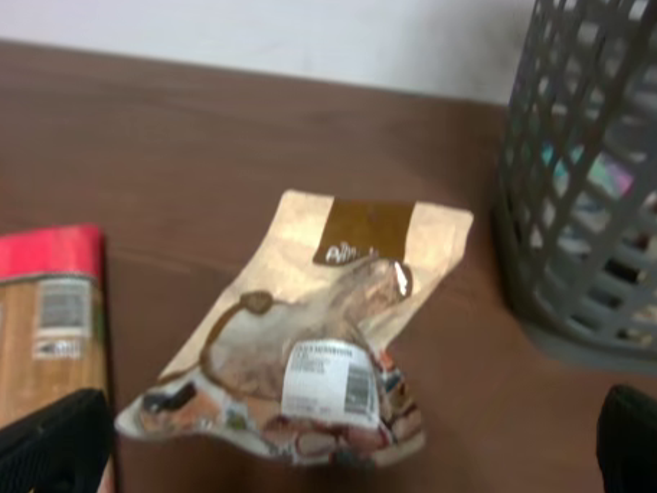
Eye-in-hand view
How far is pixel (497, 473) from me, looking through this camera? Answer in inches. 10.2 in
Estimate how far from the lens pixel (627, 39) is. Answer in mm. 197 mm
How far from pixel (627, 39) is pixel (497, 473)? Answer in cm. 22.6 cm
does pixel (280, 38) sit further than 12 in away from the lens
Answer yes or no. yes
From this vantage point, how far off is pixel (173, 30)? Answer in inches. 22.9 in
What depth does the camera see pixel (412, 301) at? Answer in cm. 30.7 cm
